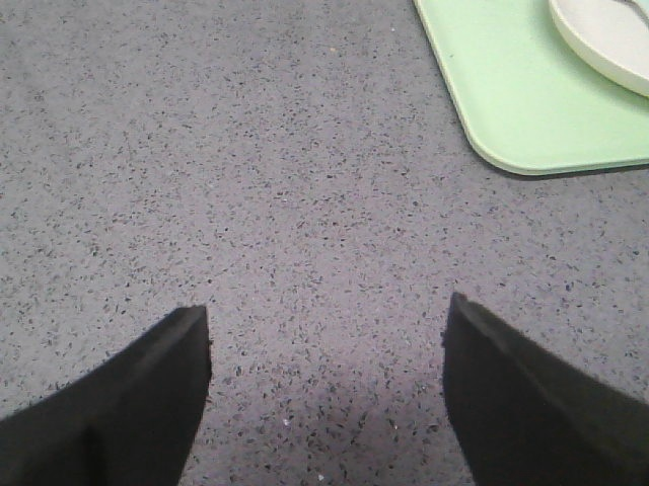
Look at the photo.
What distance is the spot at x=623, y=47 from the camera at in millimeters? 359
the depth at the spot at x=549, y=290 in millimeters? 257
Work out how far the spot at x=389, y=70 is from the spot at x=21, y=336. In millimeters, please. 274
